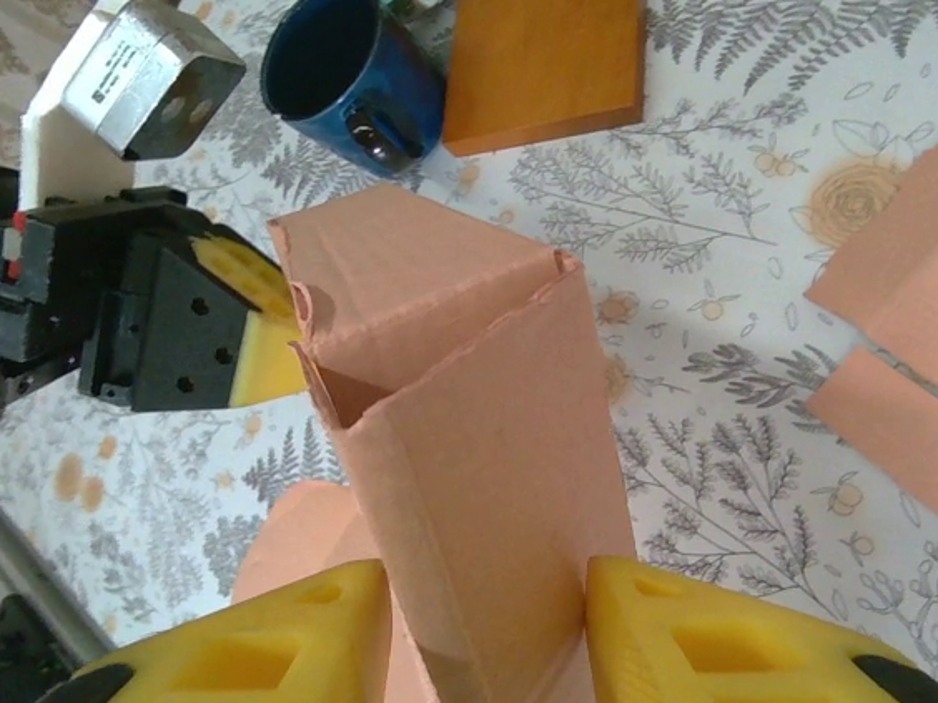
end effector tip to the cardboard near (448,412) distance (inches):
1.4
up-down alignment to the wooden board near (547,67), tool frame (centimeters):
5.8 up
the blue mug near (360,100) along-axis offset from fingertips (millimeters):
303
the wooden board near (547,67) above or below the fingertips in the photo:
above
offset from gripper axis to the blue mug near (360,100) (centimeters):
6.4 left and 4.2 up
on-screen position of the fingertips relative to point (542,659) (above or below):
above
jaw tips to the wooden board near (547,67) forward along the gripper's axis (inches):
13.0
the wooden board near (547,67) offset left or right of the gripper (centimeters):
4.0 right
